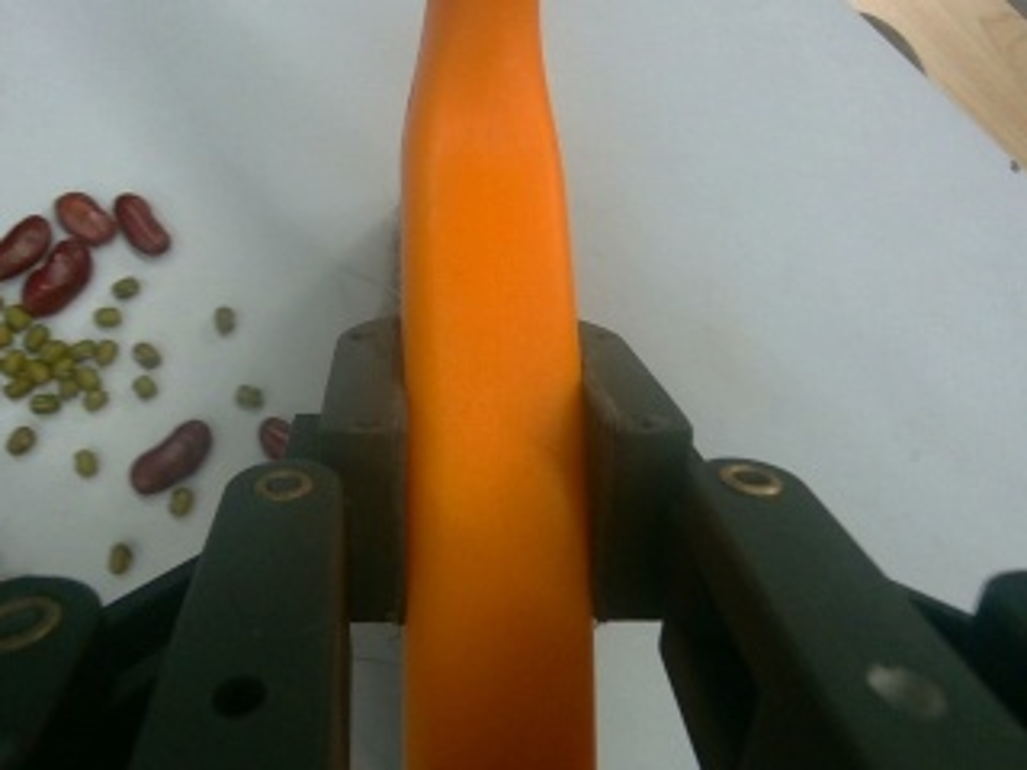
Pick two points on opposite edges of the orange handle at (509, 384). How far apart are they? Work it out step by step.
True size ≈ 1.9 cm
Endpoints: (406, 385), (579, 384)
Size in the image = √((579 − 406)² + (385 − 384)²) = 173 px
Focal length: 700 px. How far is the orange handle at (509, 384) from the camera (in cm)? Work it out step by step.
Depth = focal length × true size / size in the image = 700 × 1.9 / 173 = 7.7 cm
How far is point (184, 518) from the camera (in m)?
0.136
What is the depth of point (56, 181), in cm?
14.5
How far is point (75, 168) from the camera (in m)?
0.147
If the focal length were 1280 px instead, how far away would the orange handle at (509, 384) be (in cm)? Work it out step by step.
Depth = focal length × true size / size in the image = 1280 × 1.9 / 173 = 14.1 cm
